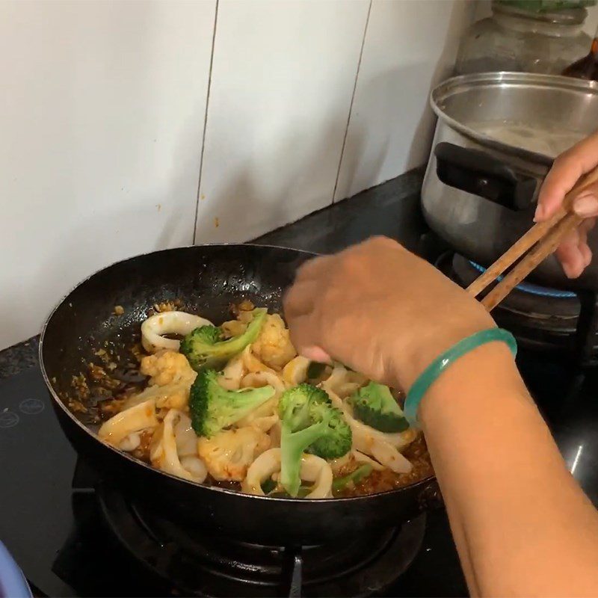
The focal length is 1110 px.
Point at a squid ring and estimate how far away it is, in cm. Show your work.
Location: (168, 327)
Opposite edges: (141, 339), (204, 318)
Apparent size = √((204 − 141)² + (339 − 318)²) = 66 px
Actual size ≈ 4.8 cm
Distance from the camera = focal length × actual size / apparent size = 1110 × 4.8 / 66 = 80.7 cm
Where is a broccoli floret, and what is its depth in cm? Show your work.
Location: (309, 431)
Opposite edges: (294, 495), (318, 388)
Apparent size = √((318 − 294)² + (495 − 388)²) = 110 px
Actual size ≈ 6.9 cm
Distance from the camera = focal length × actual size / apparent size = 1110 × 6.9 / 110 = 69.6 cm
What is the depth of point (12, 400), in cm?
75.1
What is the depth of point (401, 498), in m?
0.62
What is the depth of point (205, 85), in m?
0.82
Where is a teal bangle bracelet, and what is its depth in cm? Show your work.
Location: (448, 361)
Opposite edges: (404, 409), (501, 328)
Apparent size = √((501 − 404)² + (409 − 328)²) = 126 px
Actual size ≈ 6.2 cm
Distance from the camera = focal length × actual size / apparent size = 1110 × 6.2 / 126 = 54.6 cm
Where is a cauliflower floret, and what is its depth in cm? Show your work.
Location: (166, 381)
Opposite edges: (127, 407), (183, 355)
Apparent size = √((183 − 127)² + (407 − 355)²) = 76 px
Actual size ≈ 5.1 cm
Distance from the camera = focal length × actual size / apparent size = 1110 × 5.1 / 76 = 74.5 cm
